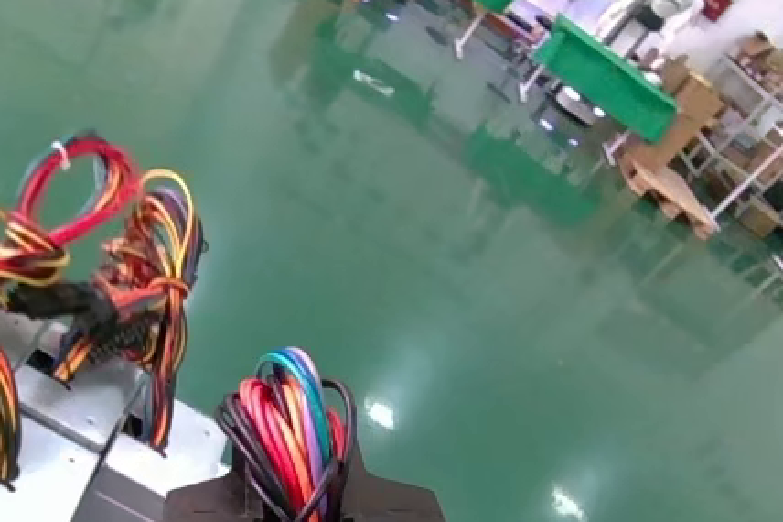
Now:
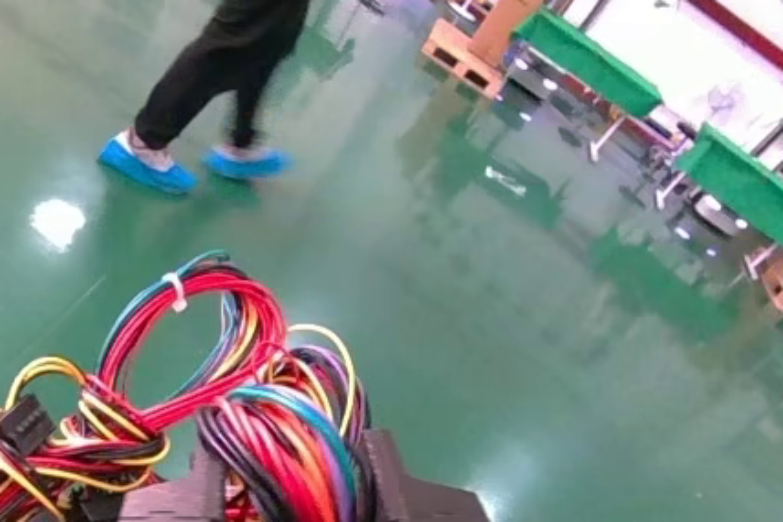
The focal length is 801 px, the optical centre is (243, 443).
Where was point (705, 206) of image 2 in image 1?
[565, 97]
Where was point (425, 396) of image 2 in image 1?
[314, 296]
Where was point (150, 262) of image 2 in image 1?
hidden
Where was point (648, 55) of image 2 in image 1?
out of view
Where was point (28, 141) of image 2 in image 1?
out of view
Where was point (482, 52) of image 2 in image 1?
out of view
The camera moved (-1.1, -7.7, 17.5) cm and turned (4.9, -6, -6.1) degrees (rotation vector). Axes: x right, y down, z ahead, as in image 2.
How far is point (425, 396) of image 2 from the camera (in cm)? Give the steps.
In image 1: (314, 296)
Lens distortion: small
Without the rotation = (314, 296) rotated by (-4.9, 6, 6.1) degrees = (410, 377)
Disparity in y = 377 - 396 = -19 px
Pixels from centre = 377 - 443 = -66 px
Depth = (focal length · move down - pixels from centre · move ahead) / disparity = (801 · (-7.7) - (-66) · 17.5) / (-19) = (-6167.7 - (-1155)) / (-19) = -5012.7 / (-19) = 263.8 cm
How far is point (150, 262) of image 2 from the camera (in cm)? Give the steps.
In image 1: hidden, so can't triangulate
Depth by eye ≈ 221.5 cm
